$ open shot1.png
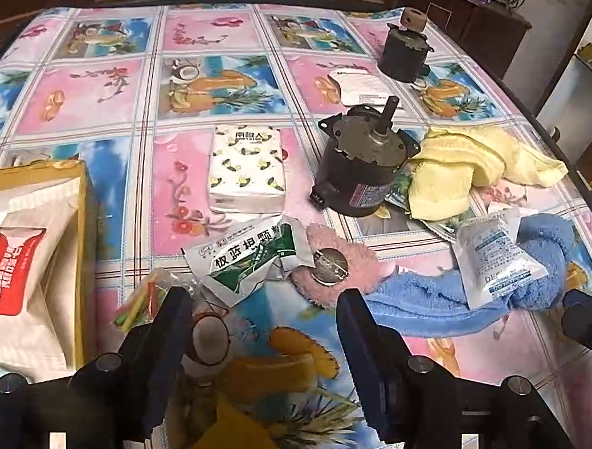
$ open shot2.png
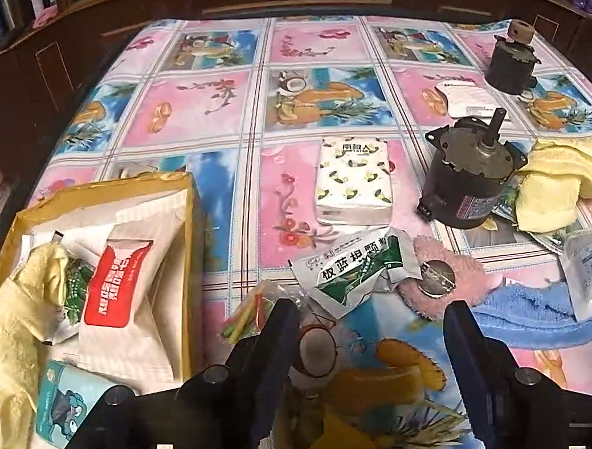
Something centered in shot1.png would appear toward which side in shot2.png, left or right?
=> Right.
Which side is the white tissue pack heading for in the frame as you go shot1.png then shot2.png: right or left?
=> Right.
